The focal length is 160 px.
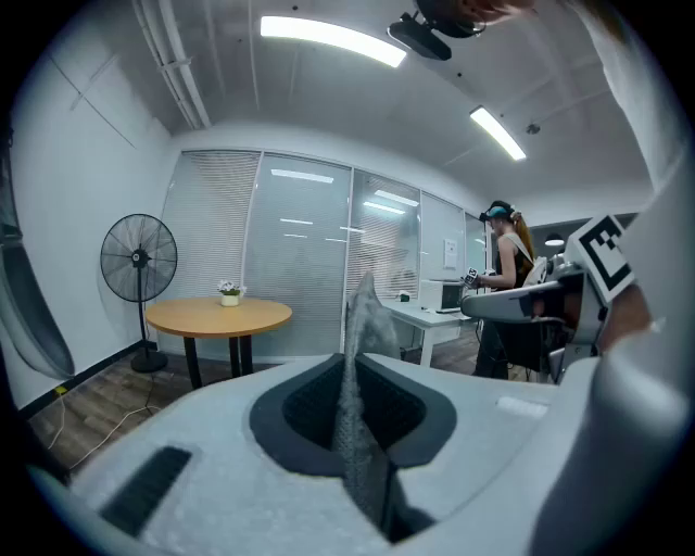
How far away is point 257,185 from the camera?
1517 mm

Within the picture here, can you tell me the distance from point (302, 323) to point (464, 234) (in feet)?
10.177

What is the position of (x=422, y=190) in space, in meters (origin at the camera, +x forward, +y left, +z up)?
(2.263, -1.167, 1.300)

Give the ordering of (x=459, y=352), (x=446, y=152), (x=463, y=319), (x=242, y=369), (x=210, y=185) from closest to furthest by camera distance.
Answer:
(x=242, y=369) < (x=463, y=319) < (x=210, y=185) < (x=459, y=352) < (x=446, y=152)

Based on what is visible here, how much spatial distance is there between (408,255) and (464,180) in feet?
7.670

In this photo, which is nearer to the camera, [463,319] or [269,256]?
[463,319]

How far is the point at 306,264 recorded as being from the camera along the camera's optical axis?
1719 mm

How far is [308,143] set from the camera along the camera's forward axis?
5.554 feet

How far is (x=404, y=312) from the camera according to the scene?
133.3 cm

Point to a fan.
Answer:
[138, 261]

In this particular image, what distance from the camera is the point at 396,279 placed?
83.25 inches

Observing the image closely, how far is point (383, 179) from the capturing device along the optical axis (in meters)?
2.038

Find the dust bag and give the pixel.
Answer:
(365, 314)

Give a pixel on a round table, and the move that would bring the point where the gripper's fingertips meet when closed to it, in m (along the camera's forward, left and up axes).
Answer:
(216, 317), offset (0.643, 0.734, -0.189)

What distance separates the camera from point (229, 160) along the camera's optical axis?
4.556 ft

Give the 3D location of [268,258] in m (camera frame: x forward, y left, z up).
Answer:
(1.583, 0.809, 0.155)

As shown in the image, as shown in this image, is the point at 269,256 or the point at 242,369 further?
the point at 269,256

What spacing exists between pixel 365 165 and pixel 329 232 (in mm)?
1090

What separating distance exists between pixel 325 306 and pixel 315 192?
129.6 centimetres

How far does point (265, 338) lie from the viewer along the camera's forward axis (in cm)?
157.6
